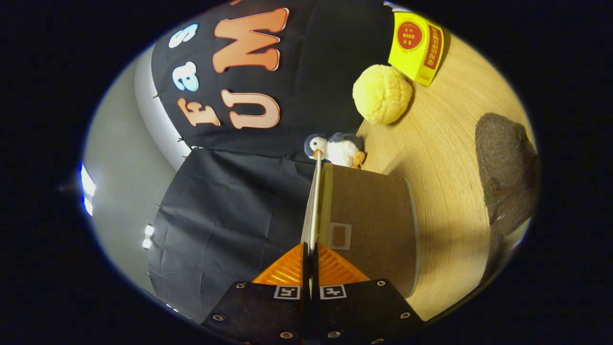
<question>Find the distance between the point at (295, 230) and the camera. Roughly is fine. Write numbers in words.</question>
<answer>thirty-three inches</answer>
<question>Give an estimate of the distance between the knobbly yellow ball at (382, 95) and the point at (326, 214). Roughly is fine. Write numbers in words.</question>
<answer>eleven inches</answer>
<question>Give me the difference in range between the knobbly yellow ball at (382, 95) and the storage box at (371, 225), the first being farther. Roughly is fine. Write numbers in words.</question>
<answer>two inches</answer>
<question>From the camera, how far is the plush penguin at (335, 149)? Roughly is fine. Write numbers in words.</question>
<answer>twenty inches</answer>
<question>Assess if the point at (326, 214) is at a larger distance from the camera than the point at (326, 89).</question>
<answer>no</answer>
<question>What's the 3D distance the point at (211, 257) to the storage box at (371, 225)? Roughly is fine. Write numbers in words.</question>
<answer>thirty-eight inches</answer>
